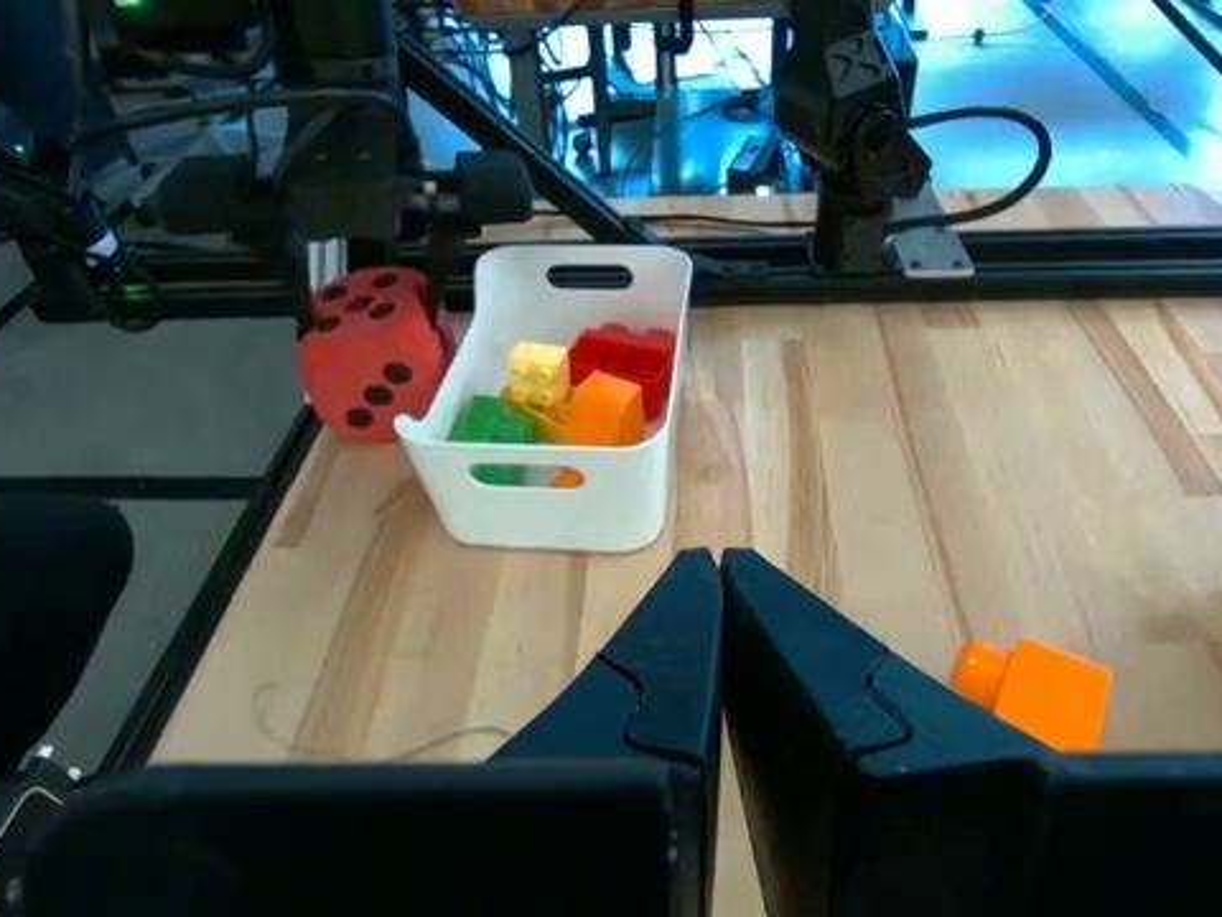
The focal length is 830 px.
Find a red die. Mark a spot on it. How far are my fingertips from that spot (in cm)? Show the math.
Where the fingertips would meet: at (729, 594), depth ~ 10.9 cm
Red die: at (370, 345), depth ~ 46.6 cm
Ahead = object depth - fingertip depth = 46.6 - 10.9 = 35.7 cm
Right of the fingertips ~ -16.7 cm
Down from the fingertips ~ -7.9 cm
Distance = sqrt(ahead**2 + right**2 + down**2) = sqrt(35.7**2 + (-16.7)**2 + (-7.9)**2) = 40.2 cm
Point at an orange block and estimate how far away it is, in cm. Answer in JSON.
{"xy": [1039, 686], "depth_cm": 33.6}
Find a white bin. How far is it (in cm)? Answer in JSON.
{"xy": [609, 513], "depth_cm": 41.8}
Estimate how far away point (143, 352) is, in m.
2.158
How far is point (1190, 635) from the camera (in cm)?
38.6
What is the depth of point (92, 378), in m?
2.079
